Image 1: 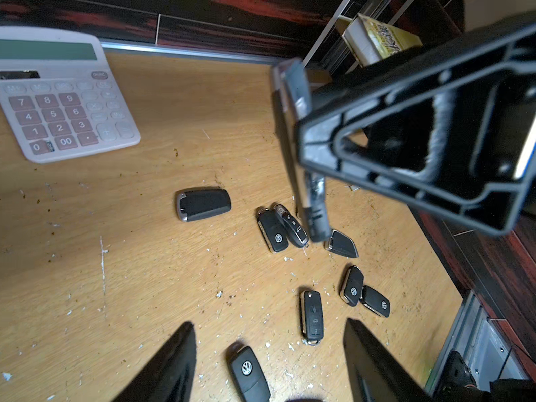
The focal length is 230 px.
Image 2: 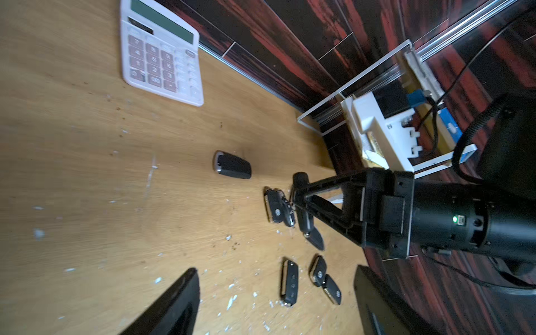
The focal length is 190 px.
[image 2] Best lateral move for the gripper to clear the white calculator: right.
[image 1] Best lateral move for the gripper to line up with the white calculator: left.
